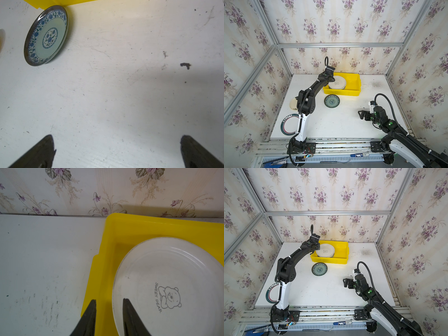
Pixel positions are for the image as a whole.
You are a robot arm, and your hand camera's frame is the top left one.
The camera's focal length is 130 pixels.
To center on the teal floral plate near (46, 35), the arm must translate left.
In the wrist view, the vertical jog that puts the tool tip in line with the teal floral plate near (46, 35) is 5 mm up.
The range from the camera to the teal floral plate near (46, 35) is 335 mm.
